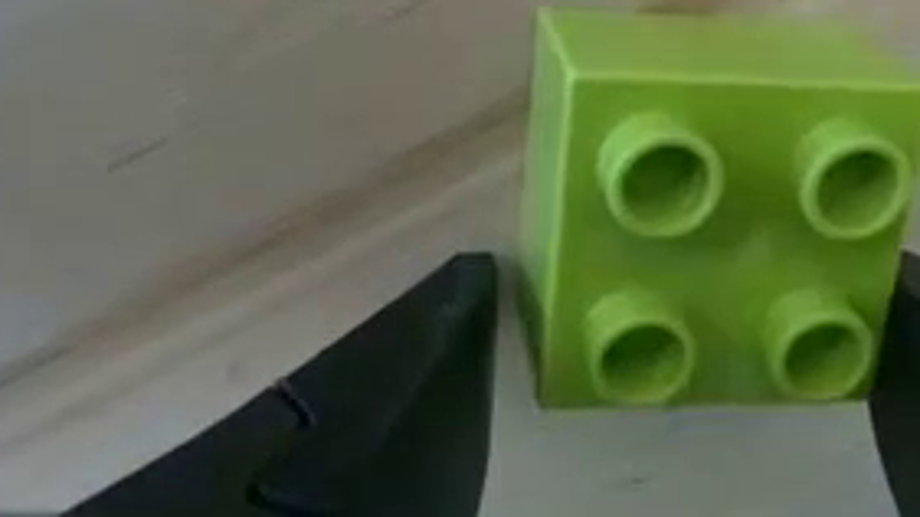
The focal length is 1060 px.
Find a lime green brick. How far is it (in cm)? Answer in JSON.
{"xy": [731, 217], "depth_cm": 8.8}
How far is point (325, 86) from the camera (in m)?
0.099
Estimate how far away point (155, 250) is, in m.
0.101
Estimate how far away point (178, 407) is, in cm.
10.8
